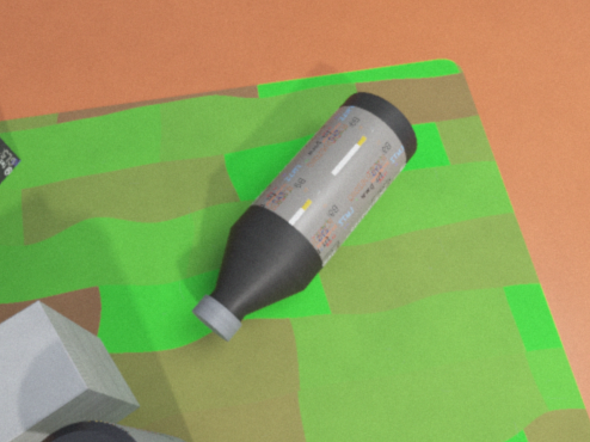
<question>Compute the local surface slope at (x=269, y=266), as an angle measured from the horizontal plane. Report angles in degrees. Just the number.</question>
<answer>35</answer>
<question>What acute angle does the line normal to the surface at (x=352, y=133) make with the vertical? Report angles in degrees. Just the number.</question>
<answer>5</answer>
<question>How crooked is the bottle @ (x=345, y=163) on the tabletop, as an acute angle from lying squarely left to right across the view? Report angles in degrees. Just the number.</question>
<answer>52</answer>
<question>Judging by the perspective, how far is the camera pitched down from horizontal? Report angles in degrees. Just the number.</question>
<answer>65</answer>
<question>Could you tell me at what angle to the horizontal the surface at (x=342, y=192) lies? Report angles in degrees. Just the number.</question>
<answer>32</answer>
